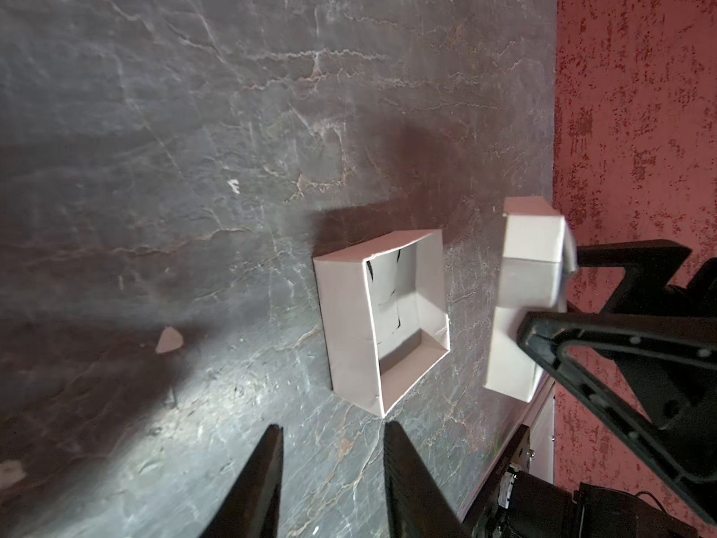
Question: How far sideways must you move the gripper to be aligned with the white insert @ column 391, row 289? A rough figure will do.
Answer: 3 cm to the right, roughly.

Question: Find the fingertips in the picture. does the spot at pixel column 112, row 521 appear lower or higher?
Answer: In the picture, the spot at pixel column 112, row 521 appears lower than the fingertips.

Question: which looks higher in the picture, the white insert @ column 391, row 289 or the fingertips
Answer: In the picture, the white insert @ column 391, row 289 appears higher than the fingertips.

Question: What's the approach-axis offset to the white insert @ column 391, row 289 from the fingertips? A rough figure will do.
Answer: 9 cm forward.

